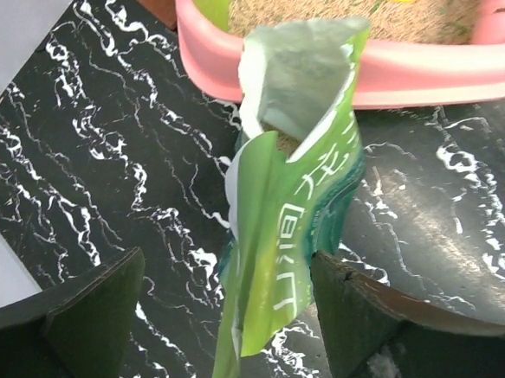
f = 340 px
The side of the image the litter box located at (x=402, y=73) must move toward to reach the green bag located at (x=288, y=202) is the left.
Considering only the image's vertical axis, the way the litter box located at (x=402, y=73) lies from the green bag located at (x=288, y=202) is up.
